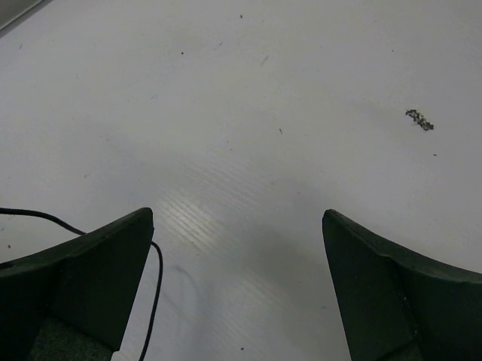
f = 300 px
Input: In which direction and by how much should the end effector translate sideways to align with the small scrap @ (412,113)? Use cm. Roughly is fine.
Output: It's 16 centimeters right.
Input: How much does the wrist need to advance for the fingertips to be even with the small scrap @ (412,113)? Use cm. Roughly is fine.
Output: 15 centimeters or so.
